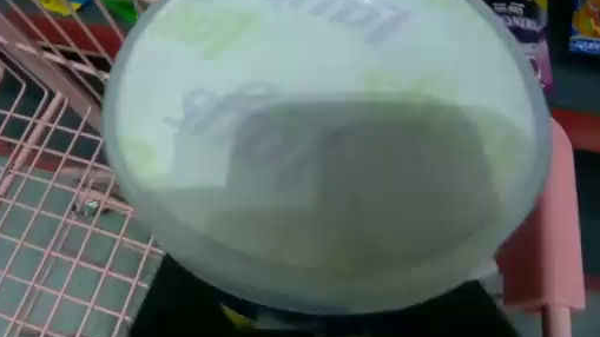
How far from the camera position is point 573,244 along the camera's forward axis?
0.476 feet

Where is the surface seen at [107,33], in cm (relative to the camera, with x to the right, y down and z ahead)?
(-22.3, -15.7, 42.6)

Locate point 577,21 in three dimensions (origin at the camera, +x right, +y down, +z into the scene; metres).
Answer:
(0.299, -0.159, 0.435)

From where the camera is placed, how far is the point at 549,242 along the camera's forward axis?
14.5 centimetres

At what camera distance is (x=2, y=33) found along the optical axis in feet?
0.892

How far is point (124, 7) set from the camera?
0.424m

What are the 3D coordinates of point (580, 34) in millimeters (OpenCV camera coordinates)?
(298, -143, 428)

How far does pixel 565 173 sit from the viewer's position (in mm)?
155

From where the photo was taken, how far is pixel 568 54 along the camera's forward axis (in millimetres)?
448

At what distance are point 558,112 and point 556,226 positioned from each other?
34.6 cm

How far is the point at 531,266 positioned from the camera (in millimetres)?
147

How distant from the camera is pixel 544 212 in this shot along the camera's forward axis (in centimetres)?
15.0

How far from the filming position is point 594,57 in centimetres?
44.7
